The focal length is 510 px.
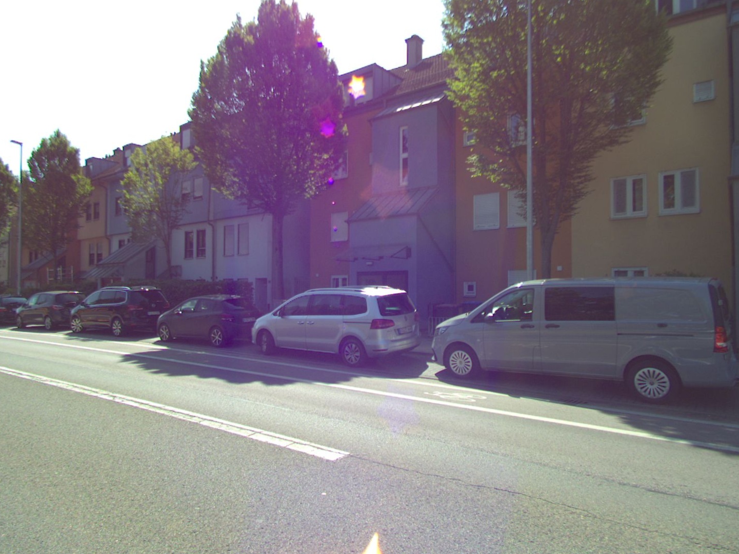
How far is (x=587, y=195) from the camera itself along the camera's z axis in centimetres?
1412

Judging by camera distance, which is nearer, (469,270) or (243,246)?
(469,270)

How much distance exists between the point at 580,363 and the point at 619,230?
28.7 feet

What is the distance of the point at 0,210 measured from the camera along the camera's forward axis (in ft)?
116

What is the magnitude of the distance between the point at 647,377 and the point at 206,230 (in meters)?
22.8

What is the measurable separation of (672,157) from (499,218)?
5.26 meters

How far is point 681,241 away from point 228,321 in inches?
512

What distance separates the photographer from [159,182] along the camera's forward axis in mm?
24759

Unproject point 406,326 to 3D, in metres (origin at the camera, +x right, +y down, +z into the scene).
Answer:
(0.81, 1.05, 11.36)

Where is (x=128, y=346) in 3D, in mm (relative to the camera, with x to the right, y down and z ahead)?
(-7381, 2058, 15201)

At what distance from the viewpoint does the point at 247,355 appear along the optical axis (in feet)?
44.4

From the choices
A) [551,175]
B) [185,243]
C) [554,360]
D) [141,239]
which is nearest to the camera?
[554,360]

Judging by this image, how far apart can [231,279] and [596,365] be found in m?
20.0

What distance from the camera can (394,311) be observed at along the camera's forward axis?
36.5 ft

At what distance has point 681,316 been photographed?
8010mm

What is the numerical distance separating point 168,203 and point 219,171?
22.2 ft

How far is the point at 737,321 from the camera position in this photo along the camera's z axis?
7.68 m

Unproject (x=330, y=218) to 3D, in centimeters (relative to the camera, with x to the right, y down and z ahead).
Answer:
(-179, -256, 2270)

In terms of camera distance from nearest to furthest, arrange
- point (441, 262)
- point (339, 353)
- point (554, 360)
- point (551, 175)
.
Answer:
point (554, 360)
point (339, 353)
point (551, 175)
point (441, 262)

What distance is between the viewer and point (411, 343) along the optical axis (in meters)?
11.3

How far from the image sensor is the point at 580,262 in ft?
54.5

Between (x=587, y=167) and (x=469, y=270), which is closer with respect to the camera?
(x=587, y=167)

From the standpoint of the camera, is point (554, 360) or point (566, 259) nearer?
point (554, 360)
